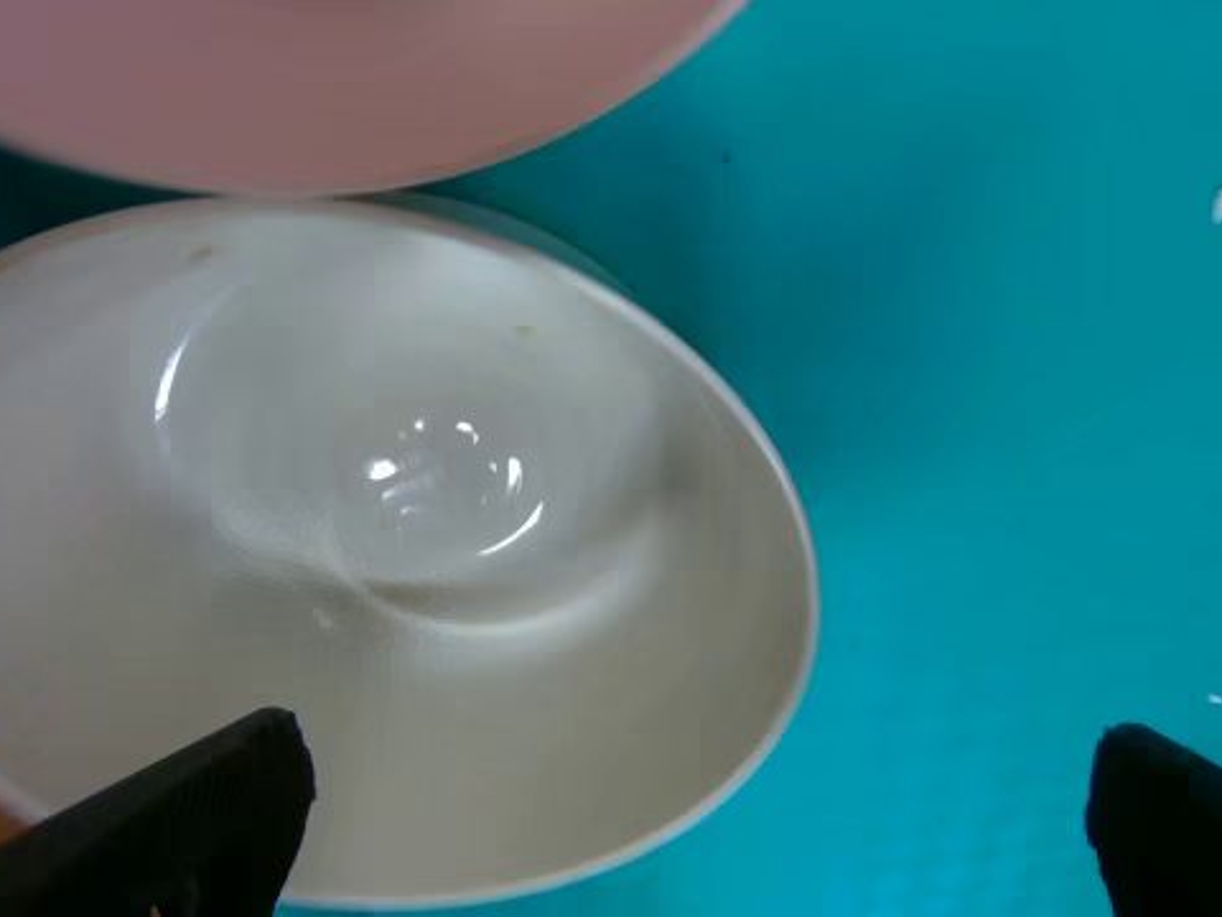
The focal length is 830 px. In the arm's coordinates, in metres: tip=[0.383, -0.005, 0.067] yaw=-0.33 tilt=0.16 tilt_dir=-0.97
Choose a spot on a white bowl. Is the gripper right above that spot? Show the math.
White bowl: at (319, 469)
Spot straight below the gripper: (659, 500)
Offset right in the picture ≈ -0.055 m
Offset up in the picture ≈ 0.006 m
Picture right, in the arm's axes = (cos(yaw), sin(yaw)) = (cos(-0.33), sin(-0.33)) = (0.946, -0.324)
Picture up, in the arm's axes = (-sin(yaw), cos(yaw)) = (0.324, 0.946)
Move = offset right * picture right + offset up * picture up = -0.055 * (0.946, -0.324) + 0.006 * (0.324, 0.946) = (-0.050, 0.023) m
Target = tip + move = (0.383, -0.005) + (-0.050, 0.023) = (0.333, 0.018) m
Distance to move = sqrt((-0.050)^2 + 0.023^2) = 0.055 m
Lined up (within 0.02 m)? 0.055 >= 0.02, so no
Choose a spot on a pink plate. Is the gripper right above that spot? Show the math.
Pink plate: at (255, 98)
Spot straight below the gripper: (659, 500)
Offset right in the picture ≈ -0.038 m
Offset up in the picture ≈ 0.067 m
Picture right, in the arm's axes = (cos(yaw), sin(yaw)) = (cos(-0.33), sin(-0.33)) = (0.946, -0.324)
Picture up, in the arm's axes = (-sin(yaw), cos(yaw)) = (0.324, 0.946)
Move = offset right * picture right + offset up * picture up = -0.038 * (0.946, -0.324) + 0.067 * (0.324, 0.946) = (-0.014, 0.076) m
Target = tip + move = (0.383, -0.005) + (-0.014, 0.076) = (0.369, 0.071) m
Distance to move = sqrt((-0.014)^2 + 0.076^2) = 0.077 m
Lined up (within 0.02 m)? 0.077 >= 0.02, so no
